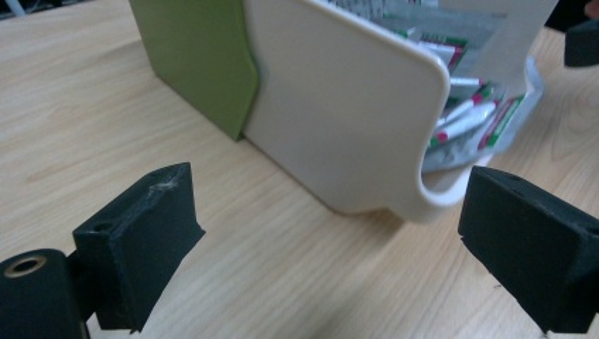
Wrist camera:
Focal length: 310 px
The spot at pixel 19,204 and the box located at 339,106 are 19.6 cm apart.
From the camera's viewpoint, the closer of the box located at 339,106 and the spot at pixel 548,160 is the box located at 339,106.
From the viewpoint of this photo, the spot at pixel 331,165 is 16.1 cm away.
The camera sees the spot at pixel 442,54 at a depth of 18.2 cm.
